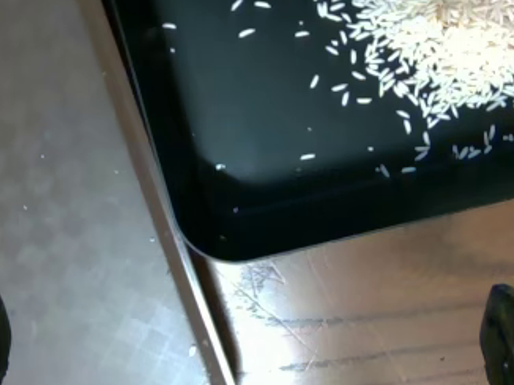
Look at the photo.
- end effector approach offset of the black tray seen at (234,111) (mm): 153
